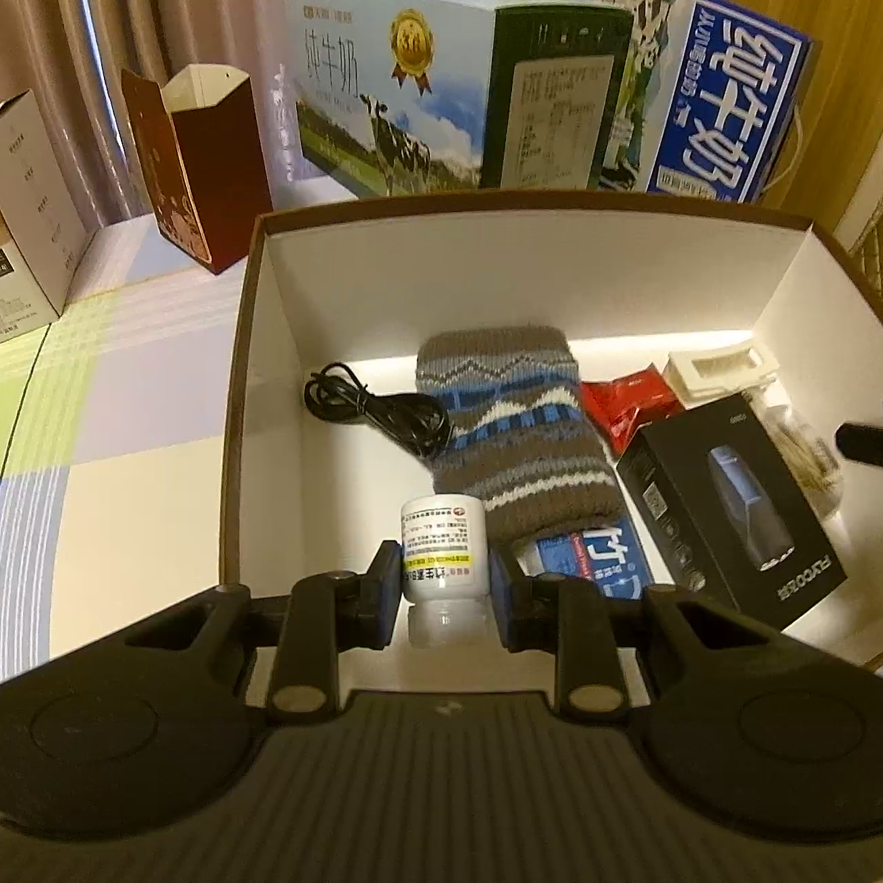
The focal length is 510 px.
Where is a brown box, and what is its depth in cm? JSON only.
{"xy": [195, 130], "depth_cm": 25.7}
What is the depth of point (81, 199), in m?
0.950
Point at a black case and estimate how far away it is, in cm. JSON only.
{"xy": [727, 516], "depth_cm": 21.6}
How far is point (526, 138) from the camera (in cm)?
27.1
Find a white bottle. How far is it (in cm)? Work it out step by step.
Pixel: (445, 547)
Edge pixels: (443, 494), (447, 643)
Span in the image = sqrt((447 - 443)^2 + (643 - 494)^2) = 149 px
Physical span: about 4.3 cm
Distance = focal length * physical span / span in the image = 510 * 4.3 / 149 = 14.7 cm
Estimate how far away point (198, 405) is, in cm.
29.5
